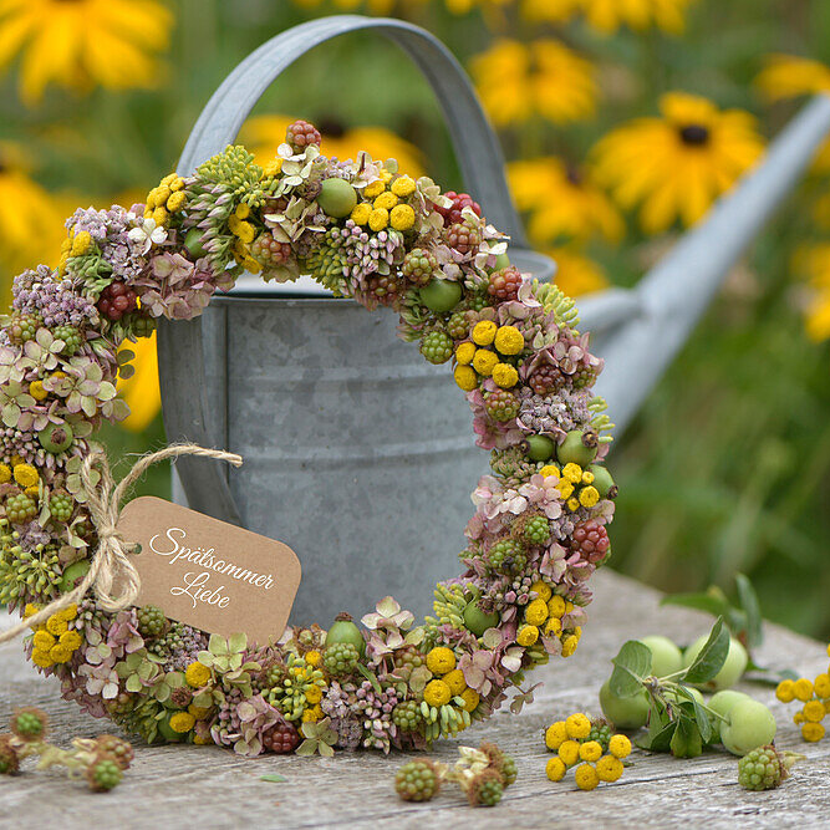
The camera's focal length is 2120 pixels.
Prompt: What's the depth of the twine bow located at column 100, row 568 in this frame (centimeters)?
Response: 75.4 cm.

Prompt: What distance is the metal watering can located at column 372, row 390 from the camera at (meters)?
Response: 0.822 m.

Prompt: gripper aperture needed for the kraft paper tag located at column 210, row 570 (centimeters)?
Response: 4.0 cm.

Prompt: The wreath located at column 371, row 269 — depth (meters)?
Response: 0.754 m.

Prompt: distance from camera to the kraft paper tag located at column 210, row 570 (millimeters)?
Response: 780 mm.

